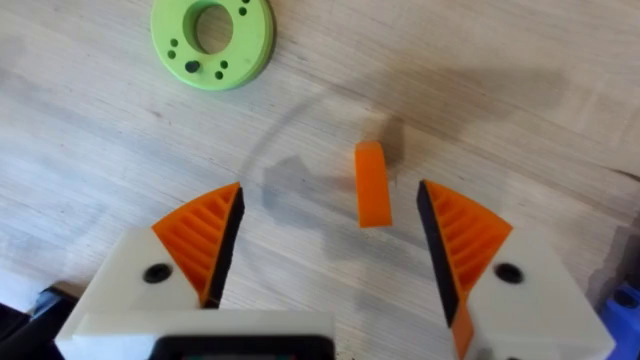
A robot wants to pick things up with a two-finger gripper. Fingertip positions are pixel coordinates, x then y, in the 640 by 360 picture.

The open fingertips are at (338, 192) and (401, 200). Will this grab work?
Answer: Yes

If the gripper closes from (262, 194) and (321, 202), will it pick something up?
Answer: No

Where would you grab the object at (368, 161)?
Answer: [[338, 184], [402, 181]]

